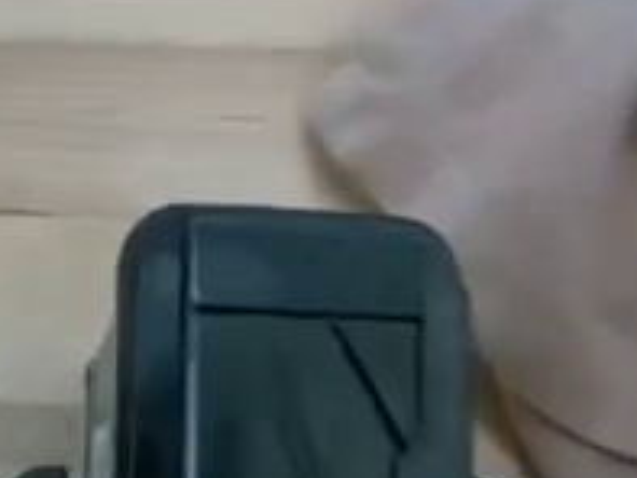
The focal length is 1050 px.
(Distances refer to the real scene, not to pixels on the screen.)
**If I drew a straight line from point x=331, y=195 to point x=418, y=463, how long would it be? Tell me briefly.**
The 3D distance between point x=331, y=195 and point x=418, y=463 comes to 9.9cm.

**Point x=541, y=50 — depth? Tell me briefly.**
The picture puts point x=541, y=50 at a depth of 16.2cm.

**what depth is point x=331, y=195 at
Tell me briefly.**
The camera sees point x=331, y=195 at a depth of 18.7cm.

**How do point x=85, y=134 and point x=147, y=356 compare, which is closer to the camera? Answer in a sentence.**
Measured from the camera, the closer of point x=85, y=134 and point x=147, y=356 is point x=147, y=356.

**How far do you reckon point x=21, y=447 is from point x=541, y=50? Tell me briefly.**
A string stretched from point x=21, y=447 to point x=541, y=50 would measure 9.9cm.

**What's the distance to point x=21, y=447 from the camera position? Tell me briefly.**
Point x=21, y=447 appears at a camera distance of 16.2cm.

